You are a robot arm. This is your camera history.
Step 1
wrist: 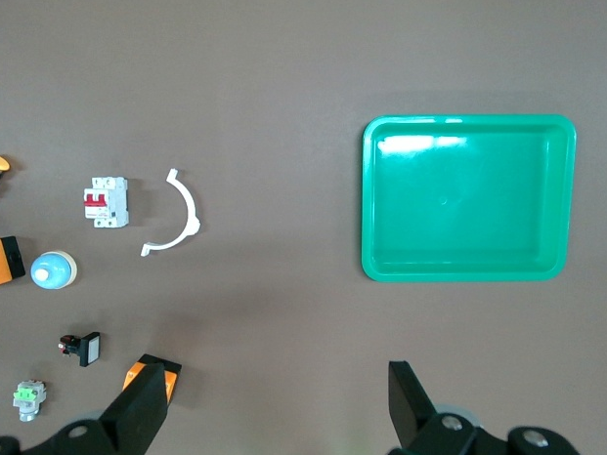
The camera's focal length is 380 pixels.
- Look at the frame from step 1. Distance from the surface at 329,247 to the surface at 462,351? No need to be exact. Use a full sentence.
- The surface at 462,351 and the surface at 329,247 are 30 centimetres apart.
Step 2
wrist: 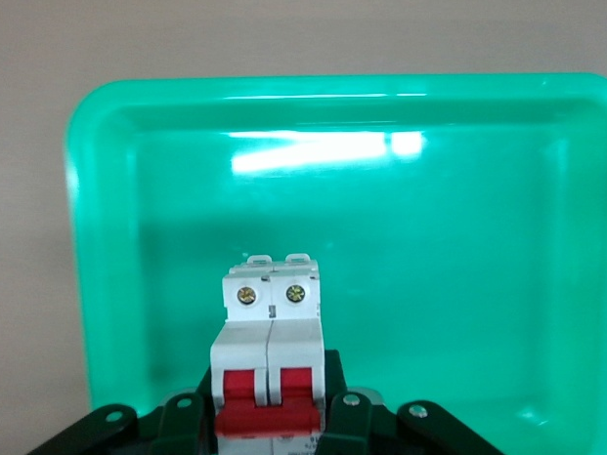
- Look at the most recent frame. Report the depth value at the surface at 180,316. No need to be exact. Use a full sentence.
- The estimated depth of the surface at 180,316 from the camera is 25 centimetres.
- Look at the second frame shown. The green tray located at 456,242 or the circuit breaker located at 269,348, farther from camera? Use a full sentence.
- Of the green tray located at 456,242 and the circuit breaker located at 269,348, the one sitting further away is the green tray.
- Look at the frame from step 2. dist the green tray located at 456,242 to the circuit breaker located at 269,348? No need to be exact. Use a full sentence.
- The distance separating the green tray located at 456,242 and the circuit breaker located at 269,348 is roughly 18 centimetres.
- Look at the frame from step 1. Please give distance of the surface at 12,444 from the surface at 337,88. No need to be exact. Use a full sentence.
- The actual distance between the surface at 12,444 and the surface at 337,88 is close to 59 centimetres.
